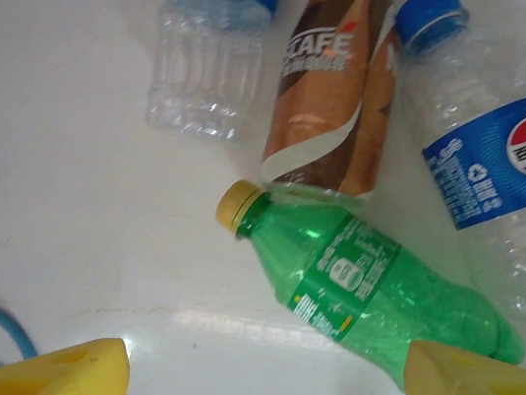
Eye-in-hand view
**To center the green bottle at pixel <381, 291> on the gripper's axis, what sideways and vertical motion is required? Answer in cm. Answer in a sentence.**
It's 5.2 cm right and 3.4 cm down in the gripper's frame.

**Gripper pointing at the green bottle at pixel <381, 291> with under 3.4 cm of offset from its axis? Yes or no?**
No

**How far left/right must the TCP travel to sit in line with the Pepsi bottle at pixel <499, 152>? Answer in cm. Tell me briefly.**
Best guess: 9.5 cm right.

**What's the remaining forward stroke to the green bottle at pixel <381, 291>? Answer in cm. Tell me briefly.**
Approx. 7.3 cm.

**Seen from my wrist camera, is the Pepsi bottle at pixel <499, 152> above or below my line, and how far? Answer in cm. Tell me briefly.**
Approximately 2.7 cm up.

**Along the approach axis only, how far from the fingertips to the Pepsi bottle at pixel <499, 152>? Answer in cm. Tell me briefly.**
Estimated 8.5 cm.

